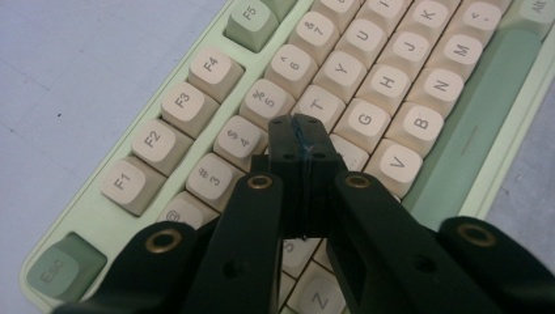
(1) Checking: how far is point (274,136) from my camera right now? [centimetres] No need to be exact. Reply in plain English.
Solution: Its depth is about 9 cm.
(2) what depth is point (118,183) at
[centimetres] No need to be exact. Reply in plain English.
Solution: Looks like 11 cm.
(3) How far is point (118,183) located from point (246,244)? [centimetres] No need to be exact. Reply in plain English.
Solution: Approximately 7 cm.
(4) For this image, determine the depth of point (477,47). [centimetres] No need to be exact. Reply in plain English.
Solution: Point (477,47) sits about 12 cm away.
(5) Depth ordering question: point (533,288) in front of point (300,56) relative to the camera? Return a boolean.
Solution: True
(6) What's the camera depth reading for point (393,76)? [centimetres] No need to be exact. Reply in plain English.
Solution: 12 cm.
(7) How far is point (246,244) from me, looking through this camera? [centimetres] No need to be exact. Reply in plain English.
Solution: The depth is 6 cm.
